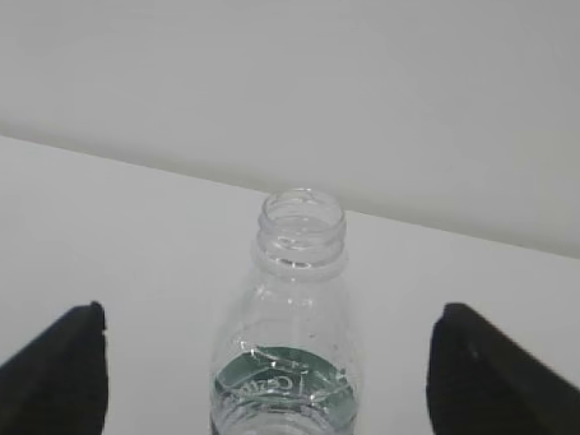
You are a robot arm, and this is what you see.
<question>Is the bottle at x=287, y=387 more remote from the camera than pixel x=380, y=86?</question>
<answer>Nope</answer>
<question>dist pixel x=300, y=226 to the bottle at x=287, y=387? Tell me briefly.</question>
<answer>From pixel x=300, y=226 to the bottle at x=287, y=387 it is 6.4 cm.</answer>
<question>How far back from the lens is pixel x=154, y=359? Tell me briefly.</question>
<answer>Pixel x=154, y=359 sits 38.3 cm from the camera.</answer>
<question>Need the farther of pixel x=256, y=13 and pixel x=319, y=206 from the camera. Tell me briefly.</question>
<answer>Comparing pixel x=256, y=13 with pixel x=319, y=206, the object at greater depth is pixel x=256, y=13.</answer>
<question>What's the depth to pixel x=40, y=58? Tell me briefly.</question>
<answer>From where the picture was taken, pixel x=40, y=58 is about 55.9 cm away.</answer>
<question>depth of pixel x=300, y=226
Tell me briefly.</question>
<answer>The depth of pixel x=300, y=226 is 21.2 cm.</answer>
